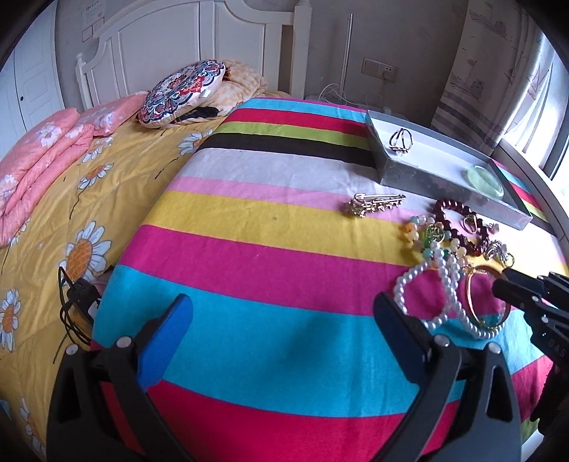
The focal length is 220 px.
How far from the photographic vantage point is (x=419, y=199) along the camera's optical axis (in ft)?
0.668

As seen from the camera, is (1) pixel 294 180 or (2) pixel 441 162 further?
(2) pixel 441 162

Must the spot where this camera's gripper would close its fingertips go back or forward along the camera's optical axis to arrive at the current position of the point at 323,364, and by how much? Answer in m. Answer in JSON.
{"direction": "back", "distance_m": 0.022}

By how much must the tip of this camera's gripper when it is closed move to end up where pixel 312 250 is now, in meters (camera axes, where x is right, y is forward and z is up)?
(0.021, 0.028, 0.023)

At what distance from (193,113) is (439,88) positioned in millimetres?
1183

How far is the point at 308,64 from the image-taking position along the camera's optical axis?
0.795 meters

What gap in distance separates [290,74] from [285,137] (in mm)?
833

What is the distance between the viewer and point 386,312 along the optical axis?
0.307 feet

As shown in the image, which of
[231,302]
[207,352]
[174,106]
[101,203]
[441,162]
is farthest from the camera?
[174,106]

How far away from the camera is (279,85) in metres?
0.888

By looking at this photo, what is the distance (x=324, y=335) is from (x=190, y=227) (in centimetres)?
12.8

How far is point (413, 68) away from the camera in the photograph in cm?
69.6

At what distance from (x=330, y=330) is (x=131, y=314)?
133 millimetres

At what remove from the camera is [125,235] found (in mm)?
342

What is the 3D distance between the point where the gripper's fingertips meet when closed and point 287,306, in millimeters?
11

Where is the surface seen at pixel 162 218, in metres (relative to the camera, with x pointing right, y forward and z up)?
(-0.106, 0.173, 0.013)

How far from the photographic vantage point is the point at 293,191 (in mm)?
200

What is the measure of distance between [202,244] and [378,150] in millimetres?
210

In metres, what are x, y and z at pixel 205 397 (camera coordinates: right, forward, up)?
(-0.043, 0.091, -0.092)

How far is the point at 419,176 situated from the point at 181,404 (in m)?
0.275

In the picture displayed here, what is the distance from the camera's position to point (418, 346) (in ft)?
0.205

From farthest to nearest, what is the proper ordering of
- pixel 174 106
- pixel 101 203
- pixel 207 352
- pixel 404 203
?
1. pixel 174 106
2. pixel 101 203
3. pixel 404 203
4. pixel 207 352

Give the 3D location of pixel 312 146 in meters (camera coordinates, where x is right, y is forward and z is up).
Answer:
(0.037, 0.257, 0.109)

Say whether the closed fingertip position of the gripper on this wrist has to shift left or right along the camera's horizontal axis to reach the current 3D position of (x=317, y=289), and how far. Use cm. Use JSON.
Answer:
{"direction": "right", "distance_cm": 2.3}

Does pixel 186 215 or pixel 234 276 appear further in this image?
pixel 186 215

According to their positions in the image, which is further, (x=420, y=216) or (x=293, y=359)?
(x=420, y=216)

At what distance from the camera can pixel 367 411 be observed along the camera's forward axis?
0.088m
